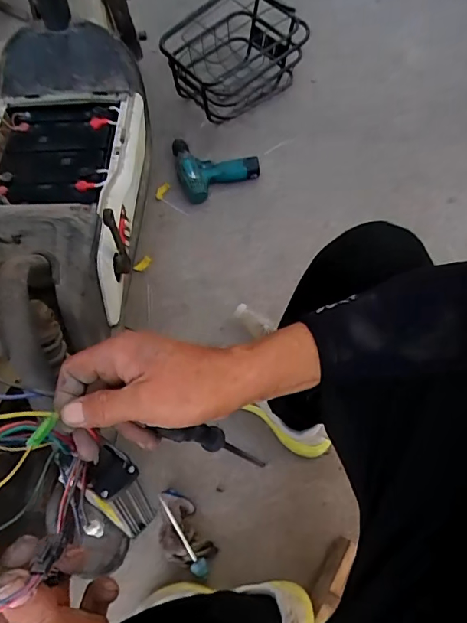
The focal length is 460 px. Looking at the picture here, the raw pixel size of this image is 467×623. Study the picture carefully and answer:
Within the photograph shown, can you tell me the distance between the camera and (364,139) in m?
1.215

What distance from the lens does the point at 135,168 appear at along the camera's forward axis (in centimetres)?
76.5

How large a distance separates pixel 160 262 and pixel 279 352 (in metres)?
0.725

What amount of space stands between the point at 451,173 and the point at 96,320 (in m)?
0.935

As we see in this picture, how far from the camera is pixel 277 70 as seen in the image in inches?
44.39

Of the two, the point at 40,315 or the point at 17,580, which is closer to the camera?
the point at 17,580

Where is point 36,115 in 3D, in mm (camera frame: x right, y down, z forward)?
(-340, -337, 790)

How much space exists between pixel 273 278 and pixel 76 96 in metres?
0.516

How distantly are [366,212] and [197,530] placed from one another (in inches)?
30.46

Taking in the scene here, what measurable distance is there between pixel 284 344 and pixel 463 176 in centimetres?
102.3

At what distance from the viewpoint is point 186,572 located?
762mm

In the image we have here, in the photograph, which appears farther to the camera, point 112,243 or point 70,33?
point 70,33

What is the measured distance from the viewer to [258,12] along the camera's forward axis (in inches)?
41.38

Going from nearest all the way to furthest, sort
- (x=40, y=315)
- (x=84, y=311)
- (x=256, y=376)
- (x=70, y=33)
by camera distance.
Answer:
(x=256, y=376) < (x=40, y=315) < (x=84, y=311) < (x=70, y=33)

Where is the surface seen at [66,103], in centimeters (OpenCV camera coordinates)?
(-28.9, -36.0, 79.2)

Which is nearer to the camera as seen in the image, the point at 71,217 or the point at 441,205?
the point at 71,217

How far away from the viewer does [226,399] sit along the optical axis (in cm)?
30.5

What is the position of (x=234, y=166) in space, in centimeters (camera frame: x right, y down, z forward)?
(0.3, -33.7, 106.2)

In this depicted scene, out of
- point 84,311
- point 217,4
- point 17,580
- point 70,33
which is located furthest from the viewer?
point 217,4

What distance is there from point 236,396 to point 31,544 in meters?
0.176

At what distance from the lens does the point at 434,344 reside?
1.149ft

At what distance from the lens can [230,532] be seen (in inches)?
30.84

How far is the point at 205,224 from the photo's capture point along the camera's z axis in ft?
3.463
